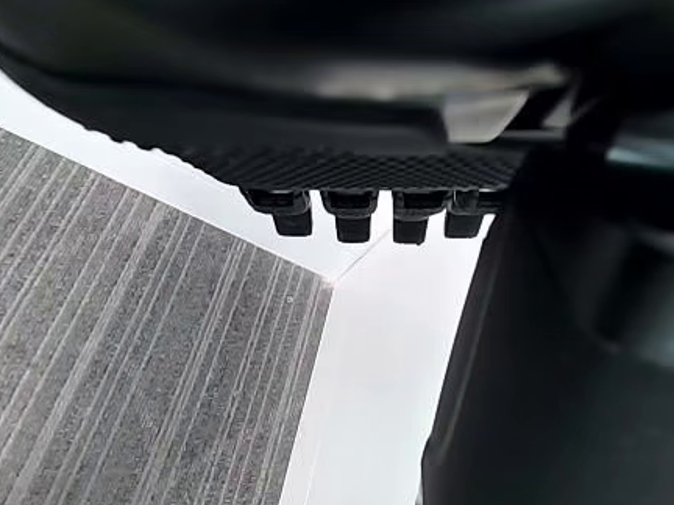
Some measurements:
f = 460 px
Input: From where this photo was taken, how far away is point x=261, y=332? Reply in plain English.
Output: Around 68.5 cm.
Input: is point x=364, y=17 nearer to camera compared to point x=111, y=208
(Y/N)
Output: Y
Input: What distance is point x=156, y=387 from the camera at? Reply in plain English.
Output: Maybe 59.2 cm.
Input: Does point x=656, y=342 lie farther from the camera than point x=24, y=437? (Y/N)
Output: N
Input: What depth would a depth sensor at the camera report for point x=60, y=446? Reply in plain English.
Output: 52.3 cm or so.
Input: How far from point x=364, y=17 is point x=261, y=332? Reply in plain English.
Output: That's roughly 66.2 cm.
